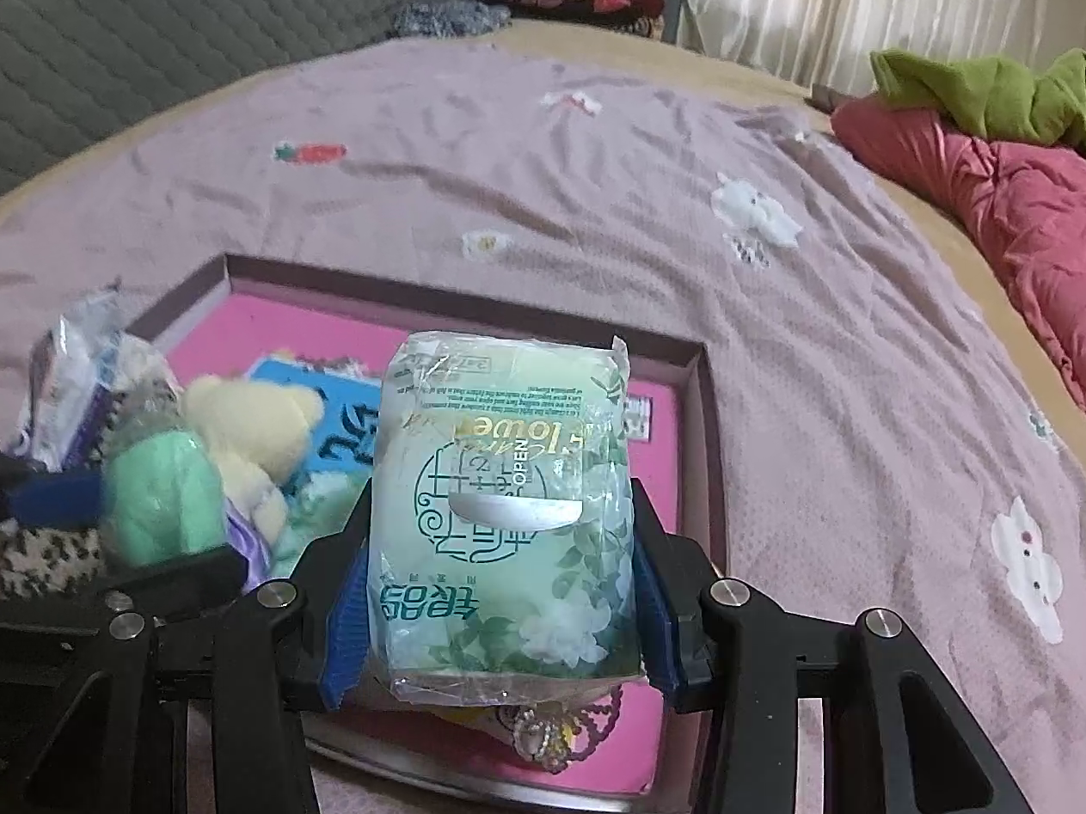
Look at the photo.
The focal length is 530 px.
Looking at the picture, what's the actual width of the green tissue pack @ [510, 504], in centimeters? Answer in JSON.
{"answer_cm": 4.9}
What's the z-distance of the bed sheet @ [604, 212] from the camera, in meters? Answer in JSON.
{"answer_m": 0.415}
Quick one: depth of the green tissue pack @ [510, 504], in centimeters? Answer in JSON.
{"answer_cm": 9.3}
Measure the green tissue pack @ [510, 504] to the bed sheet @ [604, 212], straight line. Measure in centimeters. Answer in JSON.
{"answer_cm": 36.0}
